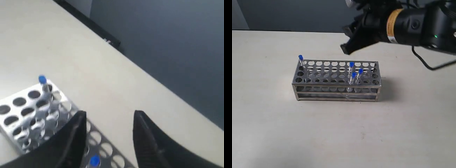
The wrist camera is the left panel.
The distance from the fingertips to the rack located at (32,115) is 0.213 metres.
